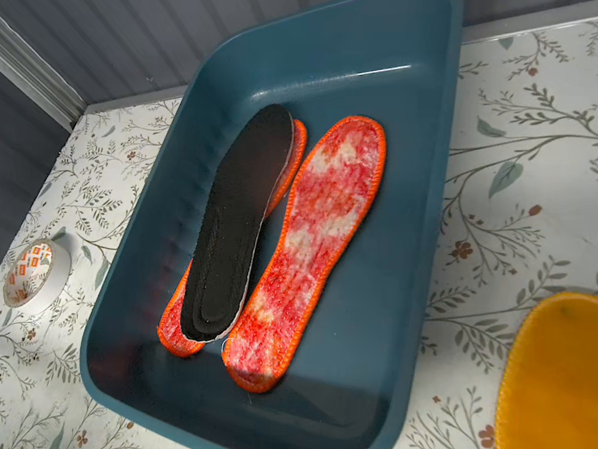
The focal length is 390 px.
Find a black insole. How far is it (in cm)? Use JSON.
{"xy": [238, 221], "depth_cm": 35.2}
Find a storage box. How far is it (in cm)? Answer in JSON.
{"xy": [315, 57], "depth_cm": 37.3}
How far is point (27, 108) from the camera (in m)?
0.664
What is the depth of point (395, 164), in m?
0.321
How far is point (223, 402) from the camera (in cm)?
30.4
